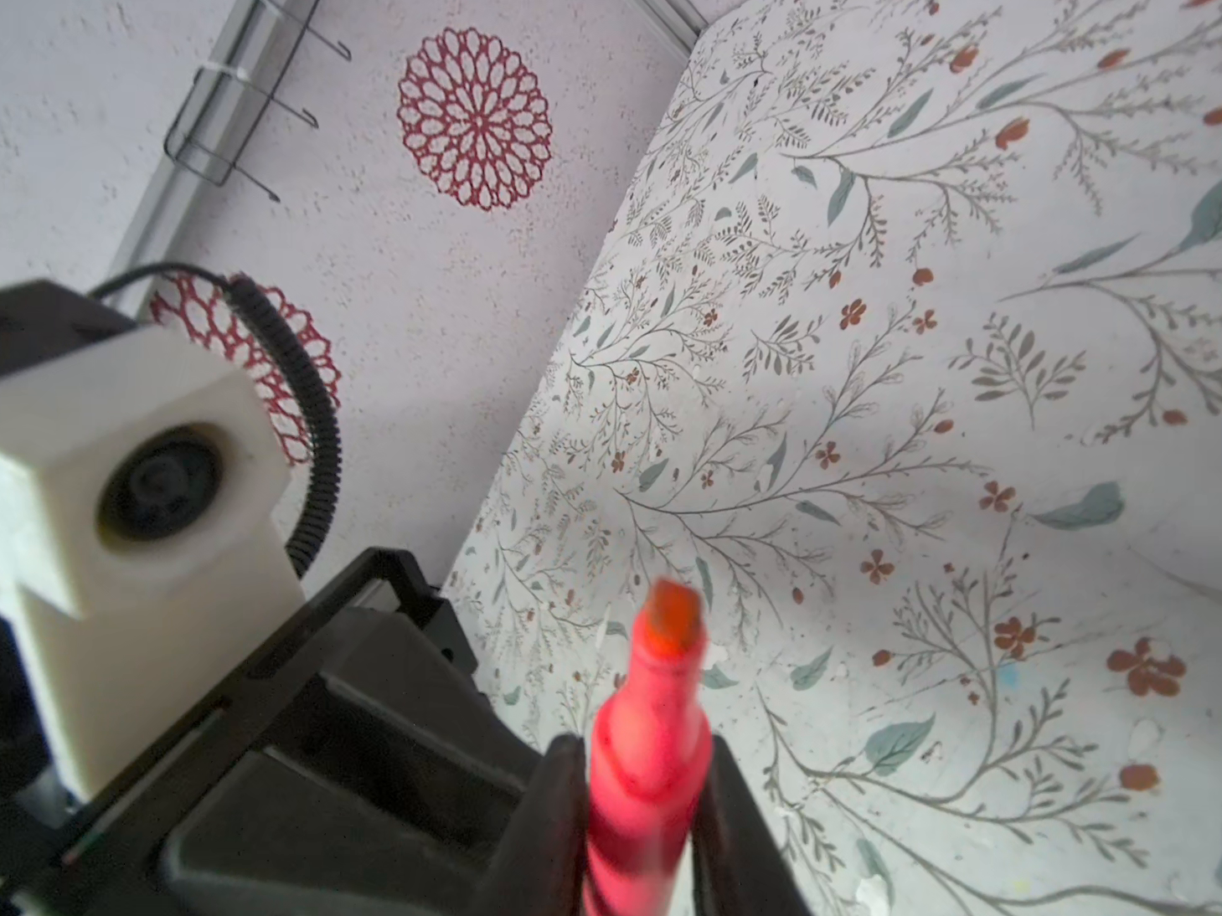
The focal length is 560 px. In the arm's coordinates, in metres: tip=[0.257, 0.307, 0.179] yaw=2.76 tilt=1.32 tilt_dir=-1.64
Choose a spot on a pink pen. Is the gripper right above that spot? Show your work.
Pink pen: at (653, 737)
Going straight down, the gripper lands at: (1034, 847)
Offset right in the image ≈ 0.029 m, ignoring height (the point only appears left of the landing spot because of the viewpoint)
Offset up in the image ≈ -0.005 m, ignoring height (the point only appears above the landing spot because of the viewpoint)
Image right, in the arm's axes = (cos(yaw), sin(yaw)) = (cos(2.76), sin(2.76)) = (-0.928, 0.372)
Image up, in the arm's axes = (-sin(yaw), cos(yaw)) = (-0.372, -0.928)
Move = offset right · image right + offset up · image up = 0.029 · (-0.928, 0.372) + (-0.005) · (-0.372, -0.928) = (-0.025, 0.015) m
Goal = tip + move = (0.257, 0.307) + (-0.025, 0.015) = (0.232, 0.322) m
Length of the move = √((-0.025)² + 0.015²) = 0.029 m
Lined up (within 0.02 m)? 0.029 ≥ 0.02, so no
